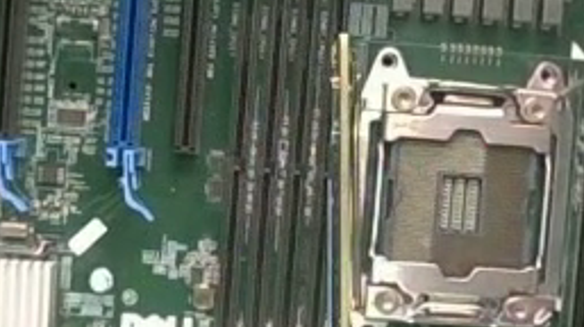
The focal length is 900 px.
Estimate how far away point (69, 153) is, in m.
0.305
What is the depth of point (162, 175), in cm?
30.7
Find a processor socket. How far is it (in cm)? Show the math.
Location: (455, 198)
Opposite edges: (453, 326), (467, 81)
Apparent size = √((467 − 453)² + (326 − 81)²) = 245 px
Actual size ≈ 8.5 cm
Depth = focal length × actual size ÷ apparent size = 900 × 8.5 ÷ 245 = 31.2 cm
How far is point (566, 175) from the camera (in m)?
0.314
